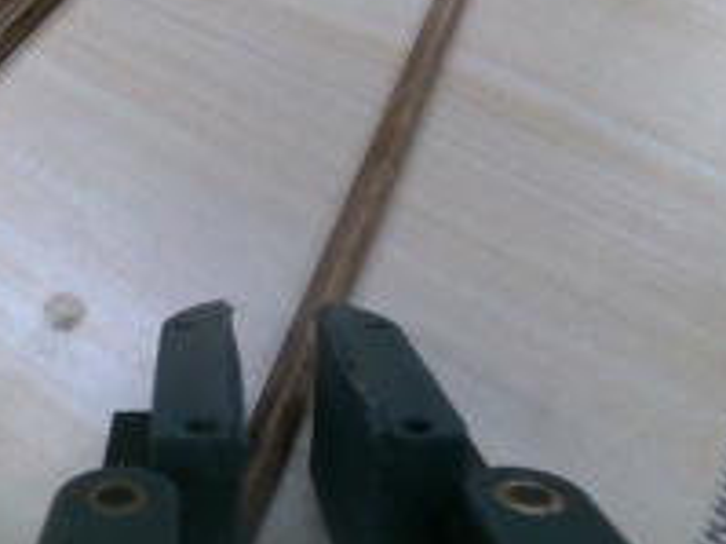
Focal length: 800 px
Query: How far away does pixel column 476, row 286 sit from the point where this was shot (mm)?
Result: 129 mm
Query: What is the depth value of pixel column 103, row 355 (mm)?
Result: 113 mm
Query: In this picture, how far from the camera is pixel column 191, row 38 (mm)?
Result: 144 mm
